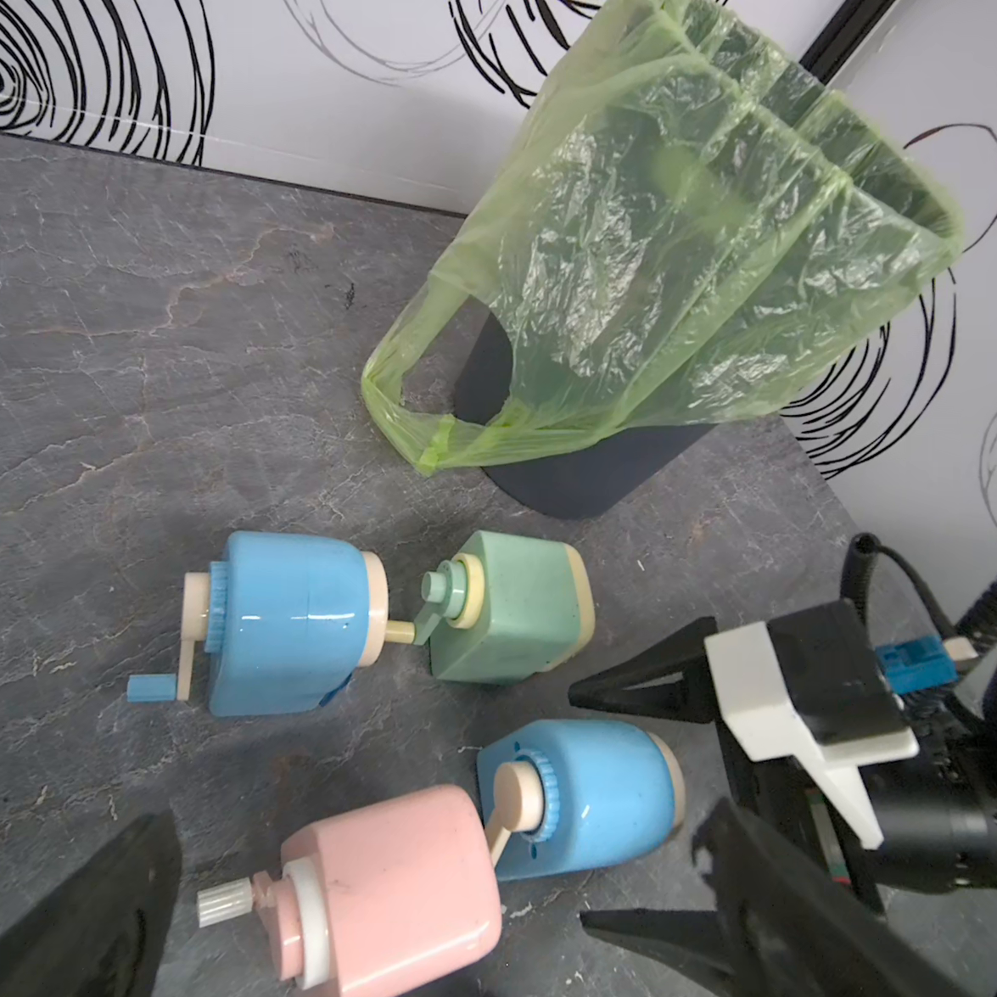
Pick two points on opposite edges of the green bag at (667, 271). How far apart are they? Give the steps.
Physical size: about 28.6 cm
Edge pixels: (515, 461), (819, 83)
Size in the image = sqrt((819 - 515)^2 + (461 - 83)^2) = 485 px
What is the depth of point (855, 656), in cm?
16.7
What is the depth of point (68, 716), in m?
0.24
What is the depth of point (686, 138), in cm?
22.5
